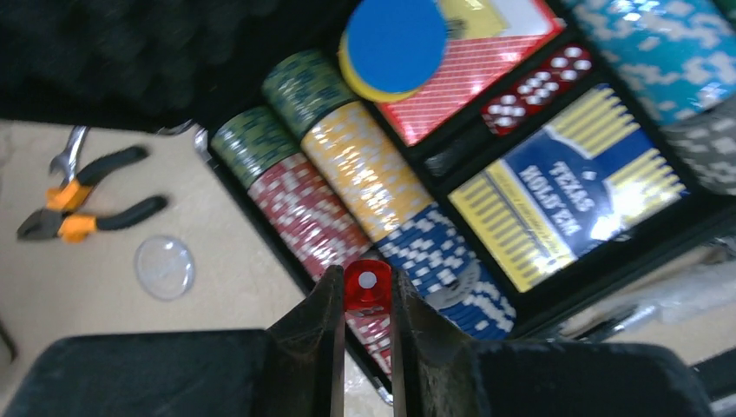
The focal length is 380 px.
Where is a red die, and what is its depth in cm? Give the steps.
Location: (550, 80)
Opposite edges: (527, 75), (548, 103)
Span in pixels = √((548 - 527)² + (103 - 75)²) = 35 px
Physical span ≈ 1.8 cm
Depth = focal length × physical span / span in pixels = 380 × 1.8 / 35 = 19.5 cm
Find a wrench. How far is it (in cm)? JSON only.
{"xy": [62, 164], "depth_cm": 29.1}
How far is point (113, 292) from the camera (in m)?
0.30
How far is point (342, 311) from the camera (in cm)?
10.0
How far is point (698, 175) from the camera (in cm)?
17.2
